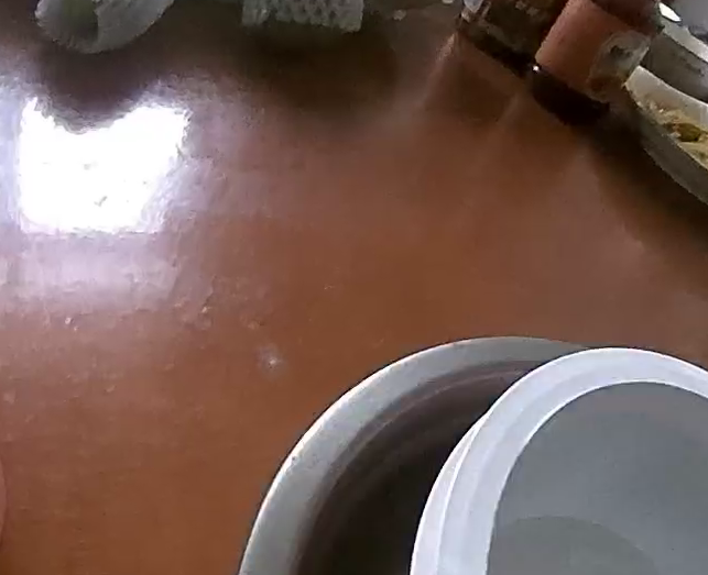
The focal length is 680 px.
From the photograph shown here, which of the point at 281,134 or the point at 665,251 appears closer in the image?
the point at 281,134

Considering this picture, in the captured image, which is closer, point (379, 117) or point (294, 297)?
point (294, 297)

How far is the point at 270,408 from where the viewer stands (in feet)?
0.612

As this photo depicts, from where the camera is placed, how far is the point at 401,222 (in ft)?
0.890

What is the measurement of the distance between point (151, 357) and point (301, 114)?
159mm

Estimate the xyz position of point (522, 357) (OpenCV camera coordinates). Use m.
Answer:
(0.034, 0.014, 0.135)

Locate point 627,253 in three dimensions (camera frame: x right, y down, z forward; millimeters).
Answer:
(137, -22, 326)

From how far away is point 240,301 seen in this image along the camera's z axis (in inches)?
8.32

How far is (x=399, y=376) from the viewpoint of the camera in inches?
4.81

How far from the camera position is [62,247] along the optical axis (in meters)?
0.204

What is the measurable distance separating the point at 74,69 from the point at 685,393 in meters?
0.278

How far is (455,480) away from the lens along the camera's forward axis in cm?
9.4

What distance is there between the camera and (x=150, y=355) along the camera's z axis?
7.32 inches

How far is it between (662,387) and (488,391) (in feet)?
0.114

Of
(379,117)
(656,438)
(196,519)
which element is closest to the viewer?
(656,438)

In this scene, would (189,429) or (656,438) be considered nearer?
(656,438)

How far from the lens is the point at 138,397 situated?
6.88 inches

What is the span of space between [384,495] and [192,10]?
33.0cm

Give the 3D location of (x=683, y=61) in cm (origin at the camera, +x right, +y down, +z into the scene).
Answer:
(28.5, -22.0, 53.8)

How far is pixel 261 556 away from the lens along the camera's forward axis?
95 millimetres

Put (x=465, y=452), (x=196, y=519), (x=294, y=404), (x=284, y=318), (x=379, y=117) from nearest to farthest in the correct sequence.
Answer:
(x=465, y=452) → (x=196, y=519) → (x=294, y=404) → (x=284, y=318) → (x=379, y=117)

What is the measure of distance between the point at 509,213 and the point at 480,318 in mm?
81

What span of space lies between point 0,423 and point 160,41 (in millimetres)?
229
